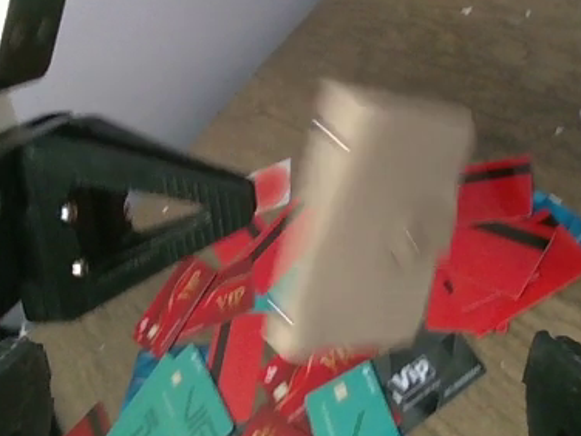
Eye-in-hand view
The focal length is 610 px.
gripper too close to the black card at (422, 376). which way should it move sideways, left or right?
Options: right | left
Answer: left
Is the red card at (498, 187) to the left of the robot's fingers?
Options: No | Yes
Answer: No
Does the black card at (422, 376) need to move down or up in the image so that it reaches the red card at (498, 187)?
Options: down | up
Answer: up
